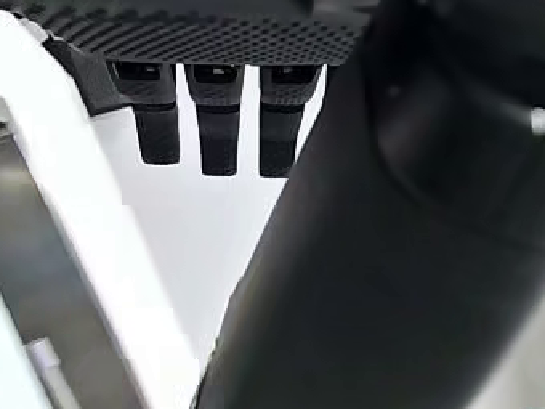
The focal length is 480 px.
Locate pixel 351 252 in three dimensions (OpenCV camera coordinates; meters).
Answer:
(0.009, 0.005, 0.053)

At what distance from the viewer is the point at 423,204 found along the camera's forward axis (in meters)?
0.048

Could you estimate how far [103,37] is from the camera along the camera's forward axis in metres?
0.074

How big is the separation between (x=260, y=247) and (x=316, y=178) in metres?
0.015

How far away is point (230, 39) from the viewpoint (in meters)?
0.073

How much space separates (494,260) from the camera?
4.9 centimetres

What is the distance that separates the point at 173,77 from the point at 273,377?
0.247 ft

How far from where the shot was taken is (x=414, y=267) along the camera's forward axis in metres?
0.051

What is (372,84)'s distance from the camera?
4.9cm

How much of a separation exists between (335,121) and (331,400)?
0.035 m

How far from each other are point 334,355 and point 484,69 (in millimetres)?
35

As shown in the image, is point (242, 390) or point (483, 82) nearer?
point (483, 82)

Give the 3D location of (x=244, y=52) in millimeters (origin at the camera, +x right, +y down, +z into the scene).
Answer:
(-4, -25, 78)

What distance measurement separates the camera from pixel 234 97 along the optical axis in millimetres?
136

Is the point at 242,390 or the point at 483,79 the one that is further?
the point at 242,390

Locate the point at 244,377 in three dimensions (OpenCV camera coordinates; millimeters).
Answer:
(-4, 24, 65)

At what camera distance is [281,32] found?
2.70 inches

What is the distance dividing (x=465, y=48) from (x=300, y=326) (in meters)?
0.035

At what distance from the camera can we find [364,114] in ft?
0.162
